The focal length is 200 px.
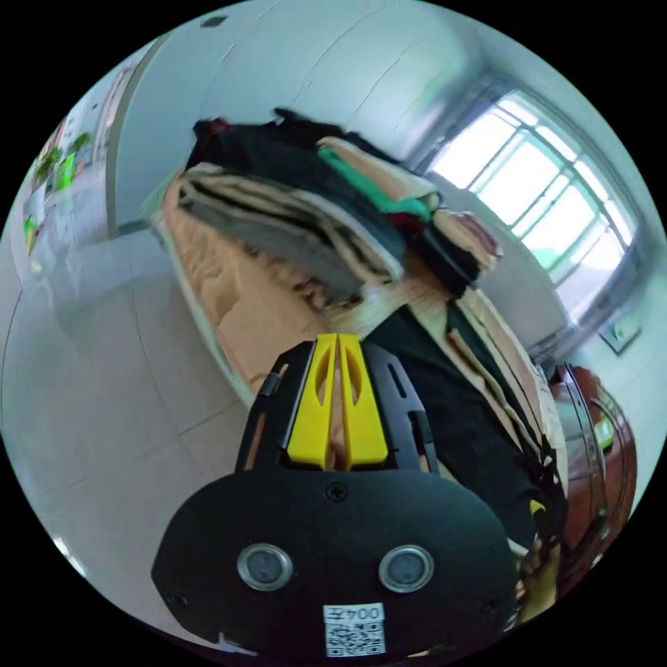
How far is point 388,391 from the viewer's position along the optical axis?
84mm

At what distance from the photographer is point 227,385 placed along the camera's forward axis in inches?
29.93

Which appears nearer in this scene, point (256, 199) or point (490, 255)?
point (256, 199)

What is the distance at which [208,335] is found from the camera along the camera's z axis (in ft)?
1.349

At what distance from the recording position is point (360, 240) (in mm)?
244

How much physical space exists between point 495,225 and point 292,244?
2.807 m

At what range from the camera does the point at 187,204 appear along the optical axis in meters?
0.270

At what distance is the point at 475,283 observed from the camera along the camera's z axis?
726mm

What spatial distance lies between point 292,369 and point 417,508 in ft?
0.253

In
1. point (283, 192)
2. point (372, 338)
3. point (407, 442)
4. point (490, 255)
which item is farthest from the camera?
point (490, 255)

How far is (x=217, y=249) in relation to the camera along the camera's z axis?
345 millimetres

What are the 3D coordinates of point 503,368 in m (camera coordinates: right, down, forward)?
(0.773, 0.130, 0.704)

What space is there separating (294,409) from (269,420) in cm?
1.1

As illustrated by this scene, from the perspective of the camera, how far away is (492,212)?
5.395 feet

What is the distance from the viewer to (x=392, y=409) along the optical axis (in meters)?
0.077

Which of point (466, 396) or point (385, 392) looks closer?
point (385, 392)

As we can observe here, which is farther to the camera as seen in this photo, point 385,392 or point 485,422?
point 485,422

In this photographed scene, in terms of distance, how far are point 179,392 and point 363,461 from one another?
2.858 feet

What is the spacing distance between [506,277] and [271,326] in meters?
2.810

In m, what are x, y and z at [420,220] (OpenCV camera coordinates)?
(0.350, -0.495, 0.679)

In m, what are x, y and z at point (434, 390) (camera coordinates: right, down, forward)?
(0.190, 0.097, 0.344)

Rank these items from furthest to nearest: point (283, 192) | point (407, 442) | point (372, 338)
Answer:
point (372, 338) > point (283, 192) > point (407, 442)

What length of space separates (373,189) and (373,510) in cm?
62.4
